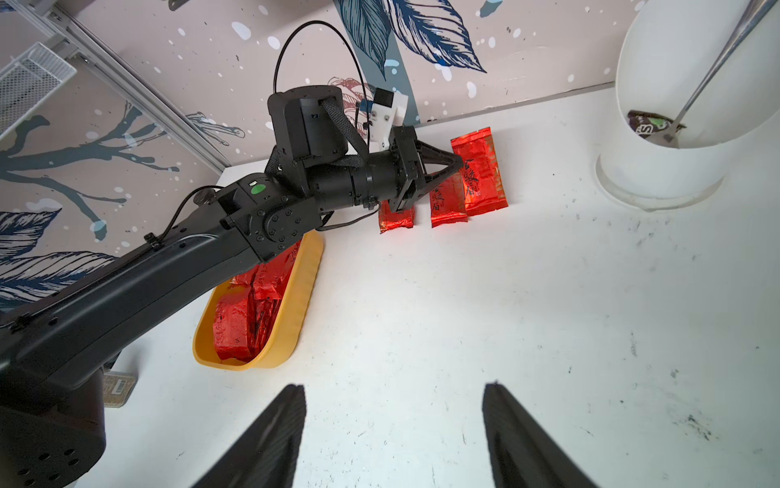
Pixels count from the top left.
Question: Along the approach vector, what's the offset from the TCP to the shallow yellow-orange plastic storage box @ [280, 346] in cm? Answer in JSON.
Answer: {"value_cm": 22.0}

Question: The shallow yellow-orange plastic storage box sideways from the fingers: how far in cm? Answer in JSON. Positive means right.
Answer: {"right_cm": -15.8}

